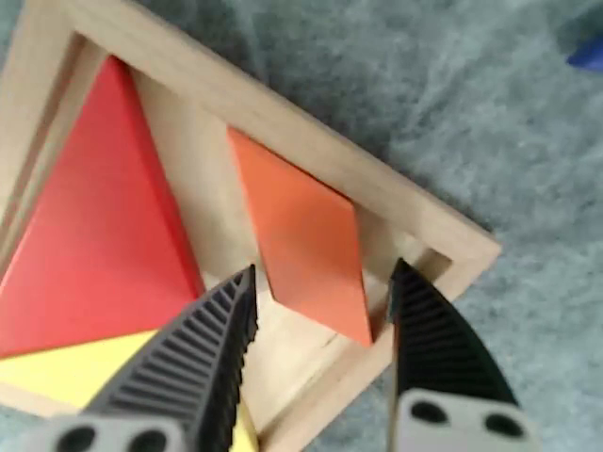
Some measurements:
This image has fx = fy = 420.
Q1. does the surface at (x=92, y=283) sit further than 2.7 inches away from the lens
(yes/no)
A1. Yes.

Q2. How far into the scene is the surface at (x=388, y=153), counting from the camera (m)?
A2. 0.107 meters.

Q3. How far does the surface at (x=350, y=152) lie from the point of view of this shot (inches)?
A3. 3.9 inches.

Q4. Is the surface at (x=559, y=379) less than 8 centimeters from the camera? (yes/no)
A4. No.

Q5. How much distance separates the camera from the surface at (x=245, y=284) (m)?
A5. 0.110 meters.

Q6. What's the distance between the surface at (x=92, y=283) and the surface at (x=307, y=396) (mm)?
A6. 77 millimeters.

